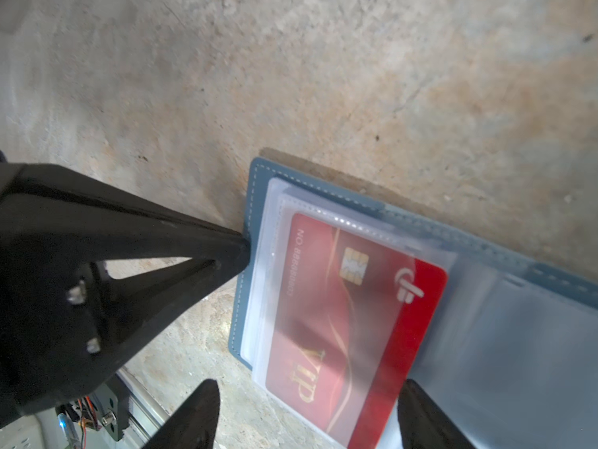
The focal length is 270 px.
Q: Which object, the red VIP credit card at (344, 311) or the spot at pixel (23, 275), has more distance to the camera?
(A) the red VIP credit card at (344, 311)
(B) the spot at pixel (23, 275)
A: A
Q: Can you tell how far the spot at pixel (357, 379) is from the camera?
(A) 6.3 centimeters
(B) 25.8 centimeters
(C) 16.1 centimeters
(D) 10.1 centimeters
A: D
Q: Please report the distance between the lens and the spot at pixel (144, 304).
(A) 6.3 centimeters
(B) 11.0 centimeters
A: B
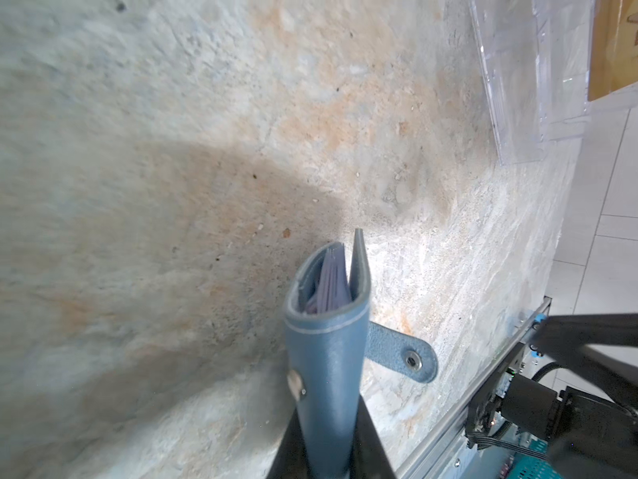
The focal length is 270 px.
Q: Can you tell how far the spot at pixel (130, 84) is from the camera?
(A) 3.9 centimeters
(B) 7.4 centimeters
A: B
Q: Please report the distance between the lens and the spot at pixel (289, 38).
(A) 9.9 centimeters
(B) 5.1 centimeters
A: A
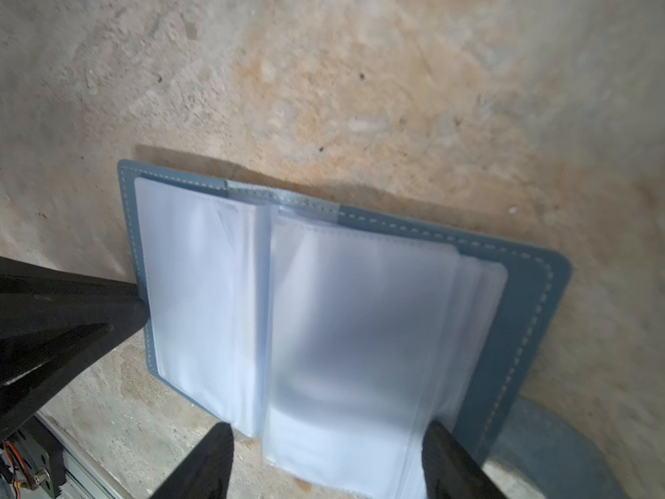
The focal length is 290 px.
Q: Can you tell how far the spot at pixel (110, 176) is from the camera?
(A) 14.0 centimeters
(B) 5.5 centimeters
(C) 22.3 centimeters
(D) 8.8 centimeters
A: A
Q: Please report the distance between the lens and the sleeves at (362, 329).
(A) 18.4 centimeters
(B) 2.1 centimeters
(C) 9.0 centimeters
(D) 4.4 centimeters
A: C
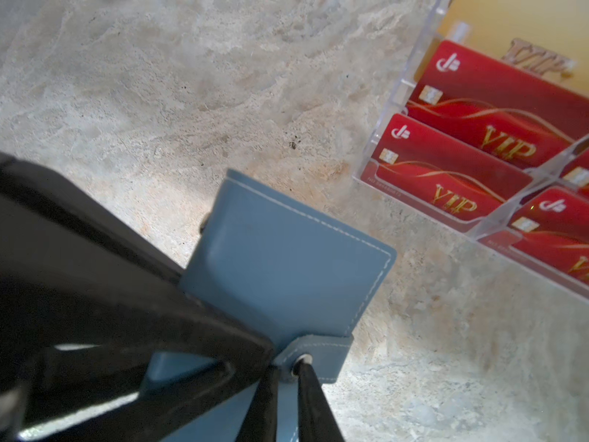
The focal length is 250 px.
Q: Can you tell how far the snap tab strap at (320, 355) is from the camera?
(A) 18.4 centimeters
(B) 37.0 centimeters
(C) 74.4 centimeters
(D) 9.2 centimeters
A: D
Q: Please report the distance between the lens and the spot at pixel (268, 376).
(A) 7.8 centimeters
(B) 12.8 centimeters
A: A
